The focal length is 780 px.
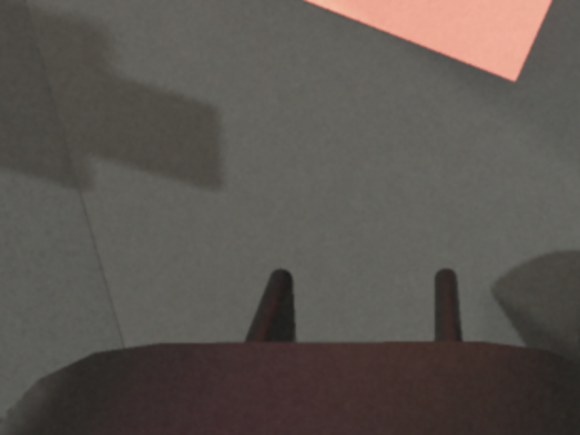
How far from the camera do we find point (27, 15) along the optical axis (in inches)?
6.55

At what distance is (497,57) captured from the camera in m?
0.15

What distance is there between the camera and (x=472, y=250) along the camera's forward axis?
174mm

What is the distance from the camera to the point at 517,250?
17.2cm

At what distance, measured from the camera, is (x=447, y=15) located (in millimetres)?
145

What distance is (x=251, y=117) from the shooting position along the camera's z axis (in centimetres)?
16.8

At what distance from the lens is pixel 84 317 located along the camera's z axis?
196 millimetres
